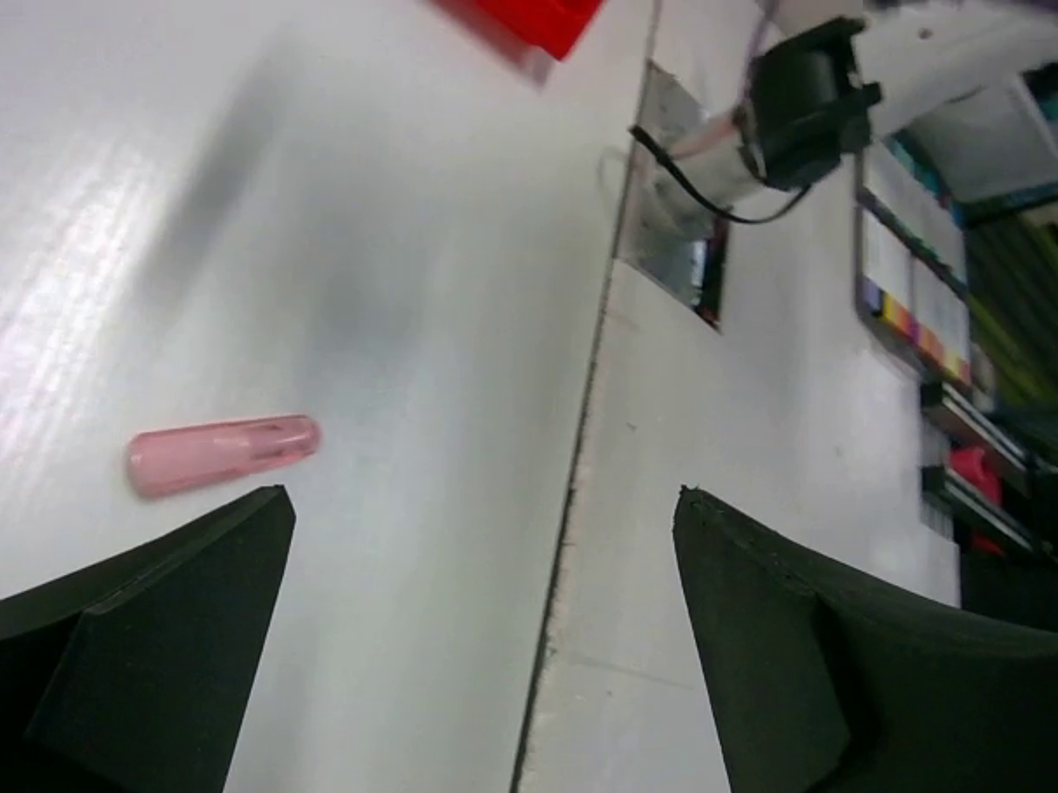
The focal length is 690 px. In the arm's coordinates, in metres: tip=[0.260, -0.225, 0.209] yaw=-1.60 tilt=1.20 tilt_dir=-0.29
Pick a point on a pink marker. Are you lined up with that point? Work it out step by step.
Pink marker: pixel (222, 454)
Where the gripper would land if lowered vertically: (244, 552)
Offset right in the picture ≈ -0.016 m
Offset up in the picture ≈ 0.043 m
Picture right, in the arm's axes = (cos(yaw), sin(yaw)) = (cos(-1.60), sin(-1.60)) = (-0.029, -1.000)
Picture up, in the arm's axes = (-sin(yaw), cos(yaw)) = (1.000, -0.029)
Move = offset right × picture right + offset up × picture up = -0.016 × (-0.029, -1.000) + 0.043 × (1.000, -0.029) = (0.043, 0.015) m
New position = tip + move = (0.260, -0.225) + (0.043, 0.015) = (0.303, -0.210) m
Distance to move = √(0.043² + 0.015²) = 0.046 m
Lined up (within 0.02 m)? 0.046 ≥ 0.02, so no
